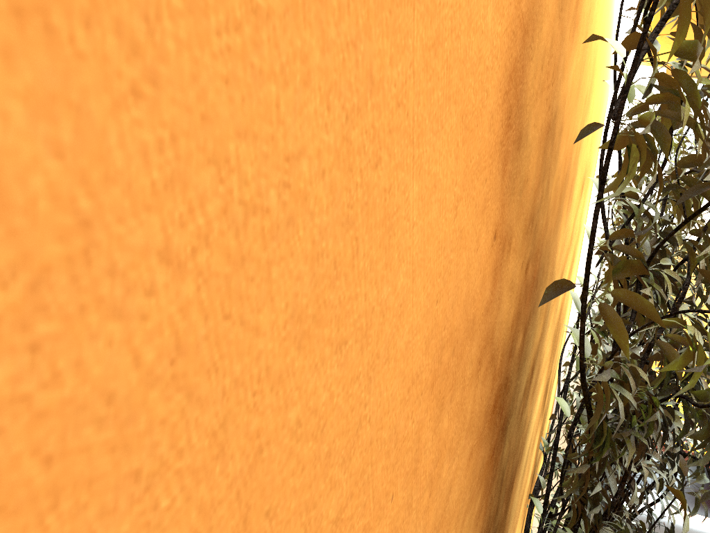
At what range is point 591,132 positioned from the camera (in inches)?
46.5

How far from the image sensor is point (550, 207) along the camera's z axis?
1335 millimetres

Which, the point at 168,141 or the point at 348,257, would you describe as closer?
the point at 168,141

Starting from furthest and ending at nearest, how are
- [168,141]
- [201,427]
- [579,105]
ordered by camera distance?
[579,105] > [201,427] > [168,141]

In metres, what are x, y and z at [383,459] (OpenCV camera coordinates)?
(0.02, 0.15, 0.47)

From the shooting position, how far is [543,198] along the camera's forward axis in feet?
3.88

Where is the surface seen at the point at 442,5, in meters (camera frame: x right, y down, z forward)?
(0.06, -0.18, 0.42)

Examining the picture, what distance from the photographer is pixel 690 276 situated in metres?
1.21

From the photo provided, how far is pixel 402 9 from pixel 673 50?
1.74ft

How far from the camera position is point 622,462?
4.08 feet

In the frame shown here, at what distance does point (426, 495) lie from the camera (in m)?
0.64

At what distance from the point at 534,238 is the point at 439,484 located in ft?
2.00

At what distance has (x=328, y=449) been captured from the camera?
1.18 feet

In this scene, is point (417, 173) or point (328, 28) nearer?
point (328, 28)

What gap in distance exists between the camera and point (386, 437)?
0.47 metres

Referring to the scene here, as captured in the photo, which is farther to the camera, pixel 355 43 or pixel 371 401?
pixel 371 401

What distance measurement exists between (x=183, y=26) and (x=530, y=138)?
2.58ft

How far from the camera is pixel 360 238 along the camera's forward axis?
353mm

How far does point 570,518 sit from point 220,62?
144cm

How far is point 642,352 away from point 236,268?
4.39ft

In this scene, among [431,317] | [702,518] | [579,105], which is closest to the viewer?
[431,317]

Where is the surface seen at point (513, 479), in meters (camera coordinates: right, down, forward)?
(0.42, 0.56, 1.62)

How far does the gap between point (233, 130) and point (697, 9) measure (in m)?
1.33
